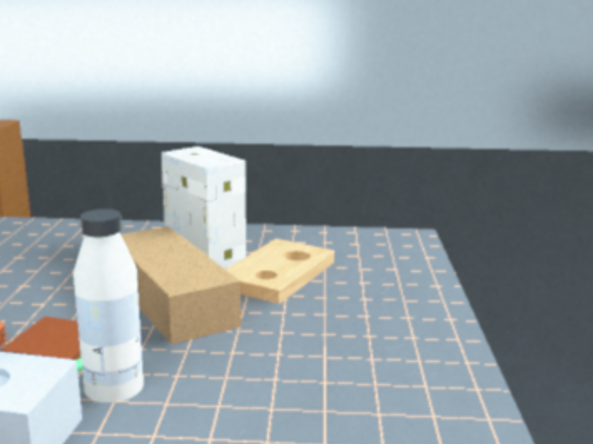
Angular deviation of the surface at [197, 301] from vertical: 0 deg
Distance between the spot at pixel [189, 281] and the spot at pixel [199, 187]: 157 millimeters
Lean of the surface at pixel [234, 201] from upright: 0 deg
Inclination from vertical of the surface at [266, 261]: 90 deg
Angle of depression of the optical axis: 19 deg
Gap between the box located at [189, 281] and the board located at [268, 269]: 19 millimeters
